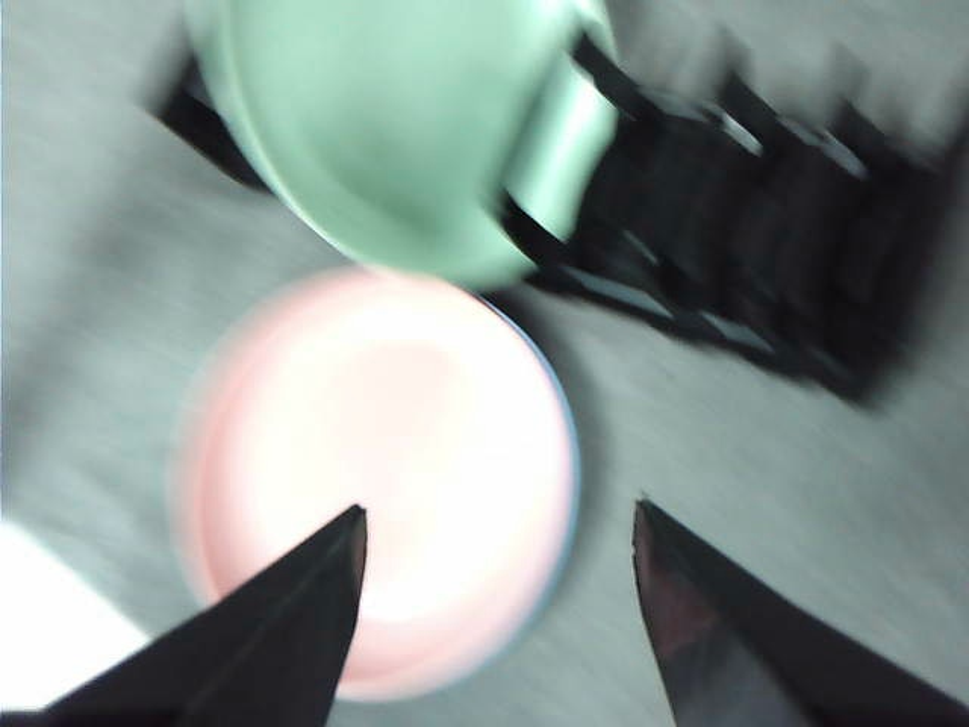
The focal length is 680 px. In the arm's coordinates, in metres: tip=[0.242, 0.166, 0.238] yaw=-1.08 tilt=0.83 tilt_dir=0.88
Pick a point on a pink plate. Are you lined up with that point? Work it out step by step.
Pink plate: at (382, 393)
Going straight down, the gripper lands at: (676, 592)
Offset right in the image ≈ -0.147 m
Offset up in the image ≈ 0.105 m
Image right, in the arm's axes = (cos(yaw), sin(yaw)) = (cos(-1.08), sin(-1.08)) = (0.471, -0.882)
Image up, in the arm's axes = (-sin(yaw), cos(yaw)) = (0.882, 0.471)
Move = offset right × image right + offset up × image up = -0.147 × (0.471, -0.882) + 0.105 × (0.882, 0.471) = (0.023, 0.179) m
Target = tip + move = (0.242, 0.166) + (0.023, 0.179) = (0.265, 0.345) m
Distance to move = √(0.023² + 0.179²) = 0.180 m
Lined up (within 0.02 m)? 0.180 ≥ 0.02, so no
